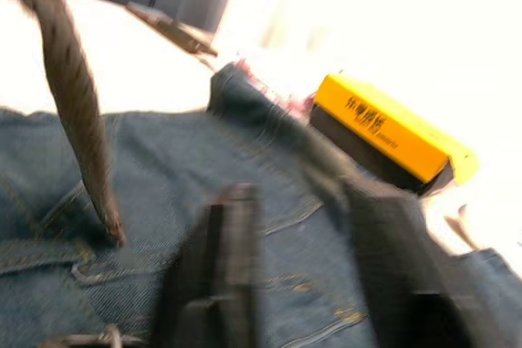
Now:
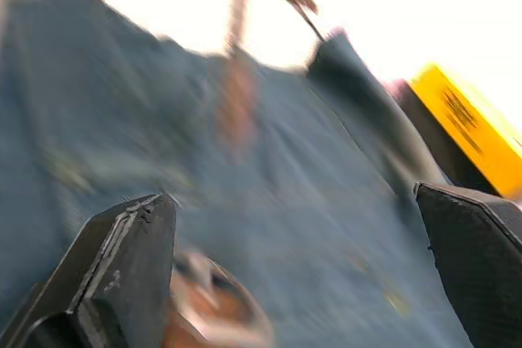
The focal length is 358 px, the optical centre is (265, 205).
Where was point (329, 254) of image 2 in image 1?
[269, 286]
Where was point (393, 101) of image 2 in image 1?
[298, 117]
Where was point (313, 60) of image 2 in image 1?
[210, 96]
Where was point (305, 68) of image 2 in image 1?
[206, 106]
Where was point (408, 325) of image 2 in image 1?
[367, 335]
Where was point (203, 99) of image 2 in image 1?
hidden
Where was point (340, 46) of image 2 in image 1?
[235, 79]
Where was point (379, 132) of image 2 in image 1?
[294, 151]
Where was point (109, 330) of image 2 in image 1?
on the gripper
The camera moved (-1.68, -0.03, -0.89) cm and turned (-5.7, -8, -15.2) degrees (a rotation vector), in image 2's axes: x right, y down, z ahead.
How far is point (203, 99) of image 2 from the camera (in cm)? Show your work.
In image 1: hidden, so can't triangulate
Depth by eye ≈ 22.1 cm
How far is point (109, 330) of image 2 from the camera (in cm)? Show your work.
In image 1: it moves with the camera, so can't triangulate
Depth by eye ≈ 6.2 cm
